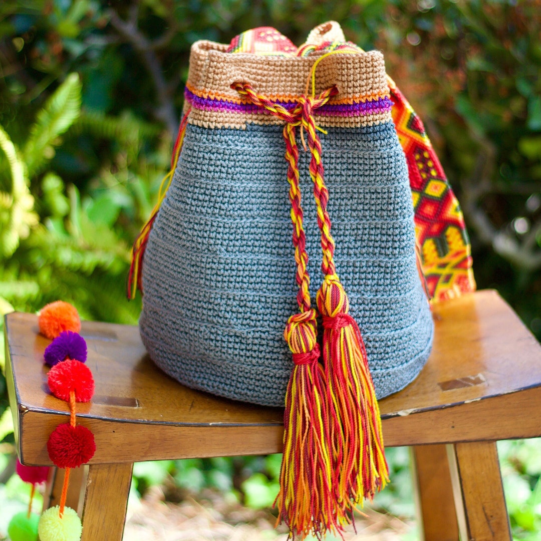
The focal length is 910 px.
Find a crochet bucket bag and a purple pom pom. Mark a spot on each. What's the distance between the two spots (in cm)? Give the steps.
Crochet bucket bag: pixel (299, 253), depth ≈ 73.3 cm
Purple pom pom: pixel (66, 348), depth ≈ 77.5 cm
Difference across the image ≈ 21.3 cm
Depth difference = 77.5 − 73.3 = 4.2 cm
Distance = √(difference across the image² + depth difference²) = √(21.3² + 4.2²) = 21.7 cm
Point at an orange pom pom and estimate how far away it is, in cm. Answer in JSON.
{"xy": [58, 319], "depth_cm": 83.9}
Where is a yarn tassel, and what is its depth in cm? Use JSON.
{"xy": [351, 399], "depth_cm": 72.1}
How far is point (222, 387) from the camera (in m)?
0.763
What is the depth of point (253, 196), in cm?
74.8
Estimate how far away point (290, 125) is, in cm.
74.2
